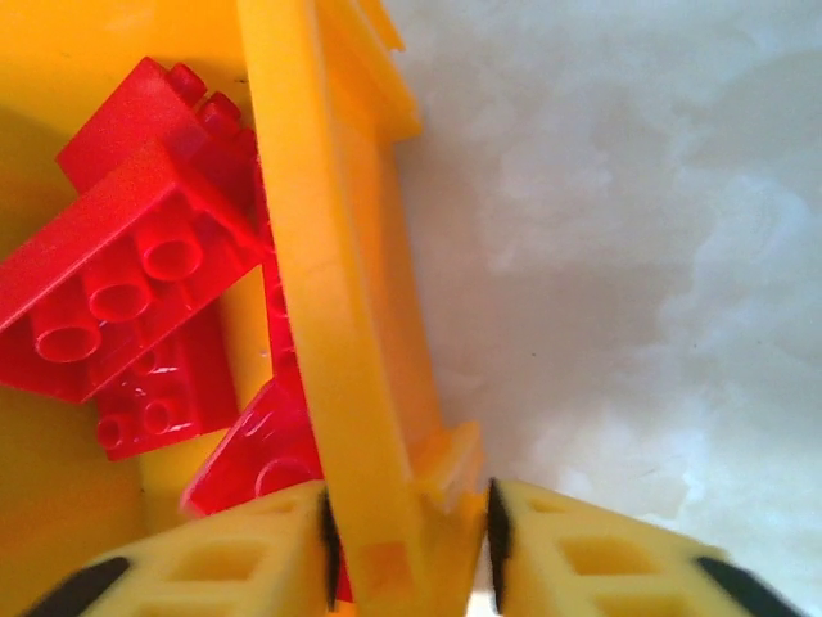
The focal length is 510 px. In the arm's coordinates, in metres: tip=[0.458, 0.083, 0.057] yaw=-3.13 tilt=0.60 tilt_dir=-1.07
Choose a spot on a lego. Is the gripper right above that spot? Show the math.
Lego: at (172, 397)
Going straight down, the gripper lands at: (414, 505)
Gap right in the image ≈ -0.071 m
Gap up in the image ≈ 0.016 m
Image right, in the arm's axes = (cos(yaw), sin(yaw)) = (cos(-3.13), sin(-3.13)) = (-1.000, -0.012)
Image up, in the arm's axes = (-sin(yaw), cos(yaw)) = (0.012, -1.000)
Move = gap right · image right + gap up · image up = -0.071 · (-1.000, -0.012) + 0.016 · (0.012, -1.000) = (0.071, -0.015) m
Target = tip + move = (0.458, 0.083) + (0.071, -0.015) = (0.529, 0.068) m
Distance to move = √(0.071² + (-0.015)²) = 0.073 m
Lined up (within 0.02 m)? 0.073 ≥ 0.02, so no
